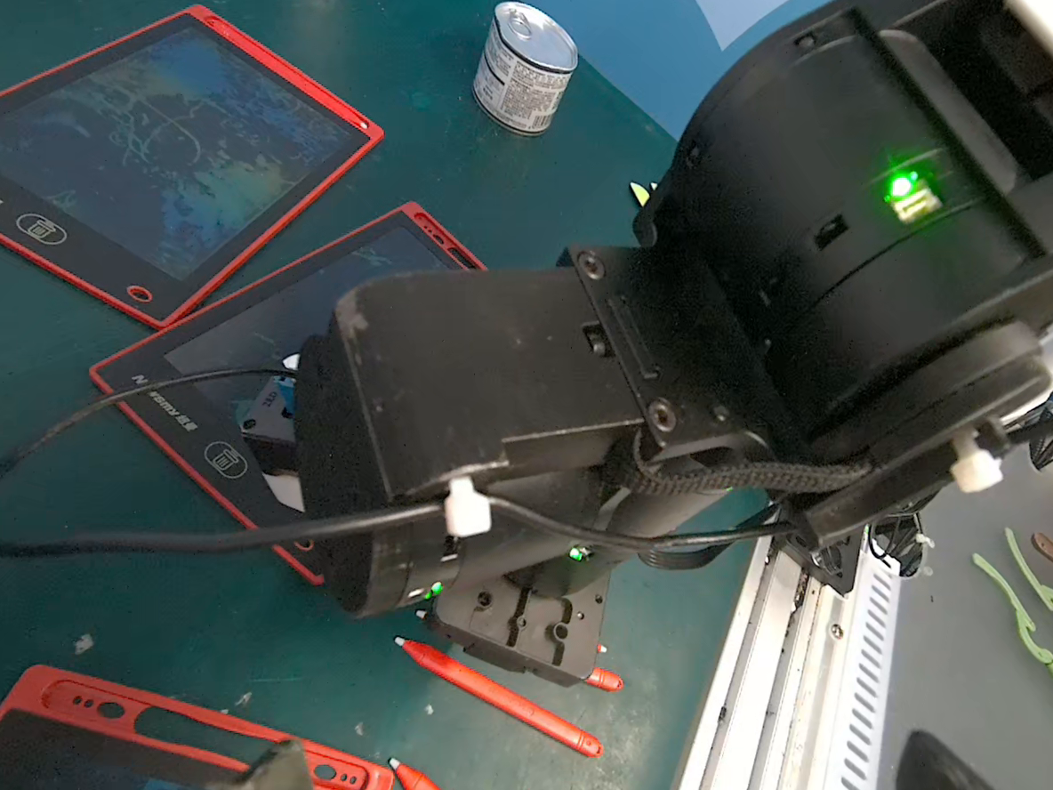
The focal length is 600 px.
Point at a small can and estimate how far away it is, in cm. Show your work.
Pixel: (529, 59)
Edges: (483, 50), (565, 87)
Size in the image = sqrt((565 - 483)**2 + (87 - 50)**2) = 90 px
Real size ~ 7.0 cm
Distance from the camera = focal length * real size / size in the image = 600 * 7.0 / 90 = 46.7 cm
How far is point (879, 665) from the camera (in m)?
0.421
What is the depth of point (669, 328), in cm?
13.6
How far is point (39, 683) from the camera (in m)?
0.221
